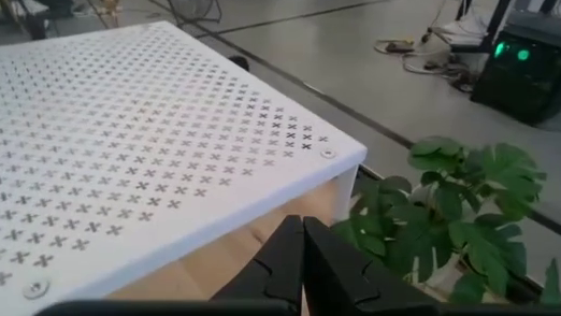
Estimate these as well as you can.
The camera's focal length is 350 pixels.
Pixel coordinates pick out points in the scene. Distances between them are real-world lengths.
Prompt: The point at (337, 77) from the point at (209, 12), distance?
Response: ~6.1 feet

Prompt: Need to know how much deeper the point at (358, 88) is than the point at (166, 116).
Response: ~7.5 feet

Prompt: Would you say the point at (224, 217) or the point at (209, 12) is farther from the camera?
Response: the point at (209, 12)

